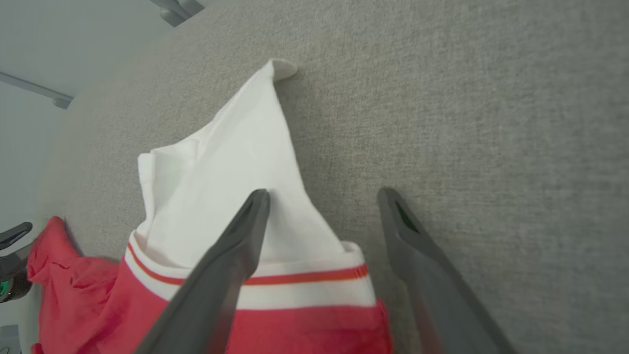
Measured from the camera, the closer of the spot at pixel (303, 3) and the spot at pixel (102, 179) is the spot at pixel (303, 3).
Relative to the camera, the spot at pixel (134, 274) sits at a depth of 16.8 centimetres.
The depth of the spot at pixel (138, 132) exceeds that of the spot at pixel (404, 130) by 13.1 centimetres.
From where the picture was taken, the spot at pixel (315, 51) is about 13.6 centimetres away.
